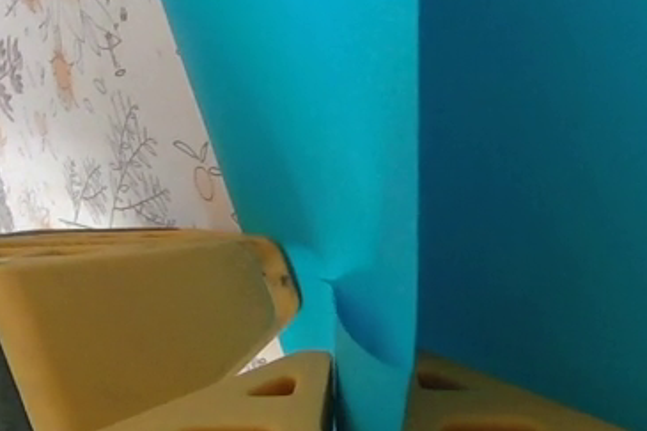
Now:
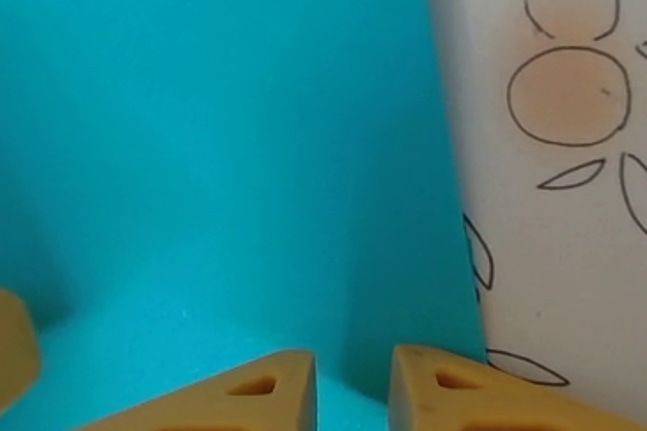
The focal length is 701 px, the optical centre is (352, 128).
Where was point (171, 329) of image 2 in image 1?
hidden
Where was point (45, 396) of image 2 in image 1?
out of view
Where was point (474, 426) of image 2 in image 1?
on the gripper
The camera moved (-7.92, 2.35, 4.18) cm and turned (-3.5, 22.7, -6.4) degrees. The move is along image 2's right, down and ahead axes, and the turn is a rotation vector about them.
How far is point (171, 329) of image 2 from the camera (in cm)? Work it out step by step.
In image 1: hidden, so can't triangulate
Depth by eye ≈ 11.1 cm
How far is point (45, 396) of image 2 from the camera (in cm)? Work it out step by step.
In image 1: out of view, so can't triangulate
Depth by eye ≈ 13.3 cm
